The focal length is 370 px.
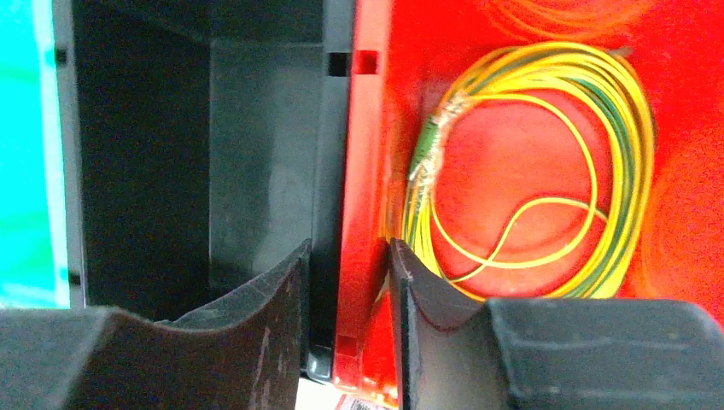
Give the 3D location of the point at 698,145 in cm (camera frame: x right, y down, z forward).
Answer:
(13.6, -2.4, 15.1)

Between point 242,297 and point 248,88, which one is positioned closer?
point 242,297

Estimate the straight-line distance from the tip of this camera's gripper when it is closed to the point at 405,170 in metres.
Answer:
0.040

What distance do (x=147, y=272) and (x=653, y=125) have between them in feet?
0.766

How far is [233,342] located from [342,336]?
7.3cm

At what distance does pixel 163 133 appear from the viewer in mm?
174

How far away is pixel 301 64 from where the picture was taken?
187 mm

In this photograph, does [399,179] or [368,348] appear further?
[399,179]

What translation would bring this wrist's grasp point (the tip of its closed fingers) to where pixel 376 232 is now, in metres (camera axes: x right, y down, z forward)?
(0.008, -0.009, -0.030)

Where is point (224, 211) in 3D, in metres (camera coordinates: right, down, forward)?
(-0.081, 0.005, 0.209)

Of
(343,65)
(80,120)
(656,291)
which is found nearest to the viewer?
(343,65)

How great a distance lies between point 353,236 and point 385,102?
4.2 cm

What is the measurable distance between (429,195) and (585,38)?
9.3cm

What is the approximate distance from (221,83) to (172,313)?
4.81 inches

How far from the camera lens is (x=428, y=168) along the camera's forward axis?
0.570 ft

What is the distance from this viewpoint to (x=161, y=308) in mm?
181

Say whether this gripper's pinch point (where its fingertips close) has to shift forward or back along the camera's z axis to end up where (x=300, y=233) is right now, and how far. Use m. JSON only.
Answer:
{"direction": "forward", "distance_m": 0.053}

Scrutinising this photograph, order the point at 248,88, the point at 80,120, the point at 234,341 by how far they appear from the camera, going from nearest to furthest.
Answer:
the point at 234,341
the point at 80,120
the point at 248,88

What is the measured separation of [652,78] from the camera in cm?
15.2

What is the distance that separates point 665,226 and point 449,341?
164 mm

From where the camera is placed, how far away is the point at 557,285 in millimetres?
173

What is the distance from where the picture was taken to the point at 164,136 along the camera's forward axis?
0.574ft

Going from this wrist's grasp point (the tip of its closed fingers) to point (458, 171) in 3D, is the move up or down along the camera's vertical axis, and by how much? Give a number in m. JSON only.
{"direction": "up", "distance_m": 0.034}

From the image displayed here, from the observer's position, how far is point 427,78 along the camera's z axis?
6.57 inches

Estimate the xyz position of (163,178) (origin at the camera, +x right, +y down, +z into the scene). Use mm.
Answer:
(-98, -12, 176)

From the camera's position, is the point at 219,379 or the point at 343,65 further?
the point at 343,65

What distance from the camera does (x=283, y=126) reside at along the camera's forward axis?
0.194 metres
